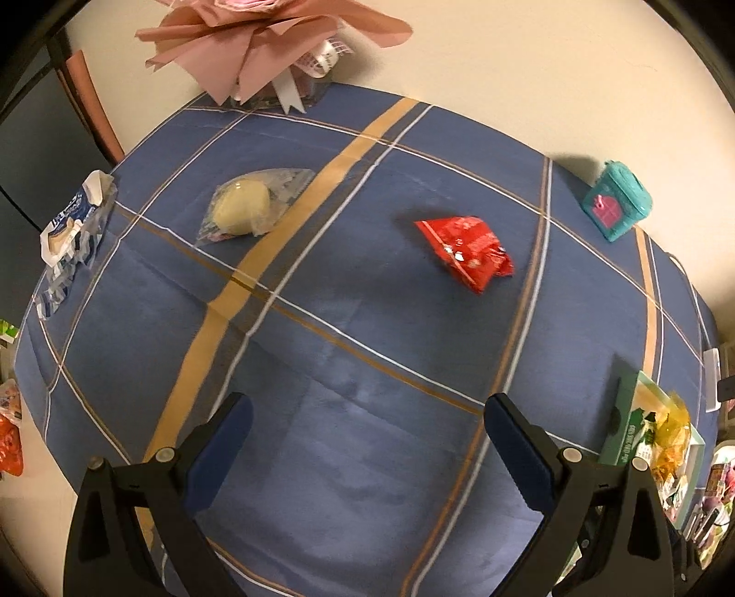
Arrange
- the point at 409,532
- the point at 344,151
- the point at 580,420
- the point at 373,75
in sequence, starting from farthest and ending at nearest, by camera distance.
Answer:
the point at 373,75
the point at 344,151
the point at 580,420
the point at 409,532

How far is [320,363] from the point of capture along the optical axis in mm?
197

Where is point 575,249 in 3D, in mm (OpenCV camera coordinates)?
(235, -73, 246)

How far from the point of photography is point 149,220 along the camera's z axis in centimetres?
23.9

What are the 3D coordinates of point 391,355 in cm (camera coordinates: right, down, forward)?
(1.9, 2.9, 20.1)

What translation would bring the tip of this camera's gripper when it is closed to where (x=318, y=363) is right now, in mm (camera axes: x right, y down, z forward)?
(-34, 0, 66)

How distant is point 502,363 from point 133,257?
369mm

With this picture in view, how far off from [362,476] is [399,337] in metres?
0.10

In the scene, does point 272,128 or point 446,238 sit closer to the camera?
point 446,238

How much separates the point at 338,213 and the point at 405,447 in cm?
20.2

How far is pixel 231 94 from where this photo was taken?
8.93 inches

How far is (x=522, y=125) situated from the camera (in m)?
0.29

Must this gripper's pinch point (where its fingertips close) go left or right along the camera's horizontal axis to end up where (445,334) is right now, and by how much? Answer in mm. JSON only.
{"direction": "right", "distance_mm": 61}

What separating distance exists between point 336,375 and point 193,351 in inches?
4.59

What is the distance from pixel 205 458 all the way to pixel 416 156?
1.058ft

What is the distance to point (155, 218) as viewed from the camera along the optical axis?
23.9 cm

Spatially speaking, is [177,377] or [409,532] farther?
[177,377]

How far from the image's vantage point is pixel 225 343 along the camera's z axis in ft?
0.65

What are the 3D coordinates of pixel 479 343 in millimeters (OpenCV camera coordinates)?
(89, 22, 207)

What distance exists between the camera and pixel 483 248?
19.1 cm

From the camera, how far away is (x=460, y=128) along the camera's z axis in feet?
1.01

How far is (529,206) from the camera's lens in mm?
261

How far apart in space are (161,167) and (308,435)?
0.39m

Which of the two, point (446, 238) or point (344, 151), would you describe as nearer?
point (446, 238)

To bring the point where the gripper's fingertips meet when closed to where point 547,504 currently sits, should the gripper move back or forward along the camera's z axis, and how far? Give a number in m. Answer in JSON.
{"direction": "back", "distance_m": 0.077}

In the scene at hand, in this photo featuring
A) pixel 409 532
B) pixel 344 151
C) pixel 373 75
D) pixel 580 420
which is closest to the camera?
pixel 409 532

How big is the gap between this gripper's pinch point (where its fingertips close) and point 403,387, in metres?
0.07
